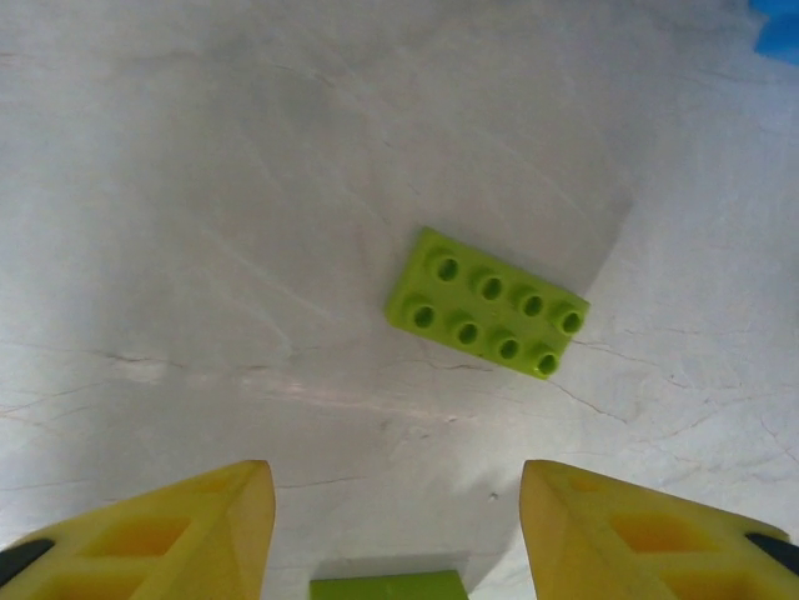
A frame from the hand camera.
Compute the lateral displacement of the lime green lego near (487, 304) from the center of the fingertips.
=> For the lime green lego near (487, 304): 2.9 cm right.
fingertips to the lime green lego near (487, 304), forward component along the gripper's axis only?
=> I'd say 7.1 cm.
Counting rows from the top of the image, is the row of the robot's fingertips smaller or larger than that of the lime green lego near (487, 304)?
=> The row number is larger for the robot's fingertips.
